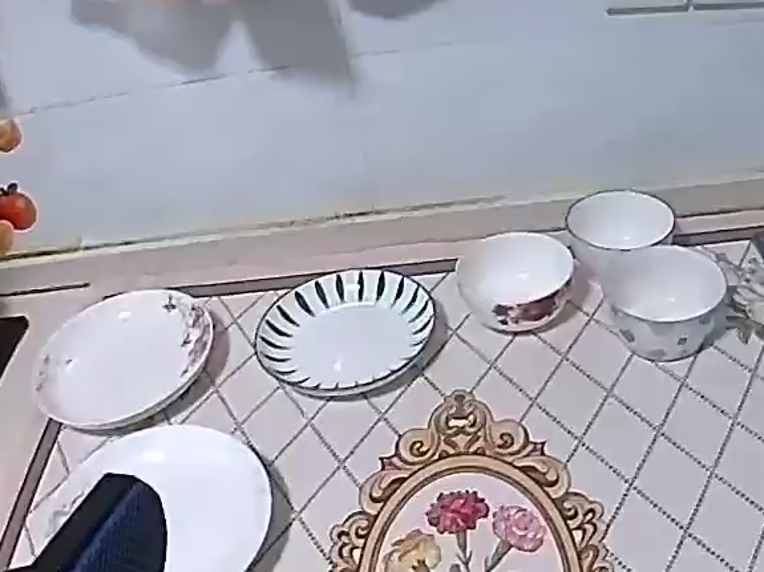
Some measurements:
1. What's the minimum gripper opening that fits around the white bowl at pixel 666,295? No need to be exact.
0.12 meters
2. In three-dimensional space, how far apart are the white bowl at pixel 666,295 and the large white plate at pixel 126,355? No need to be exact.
0.59 meters
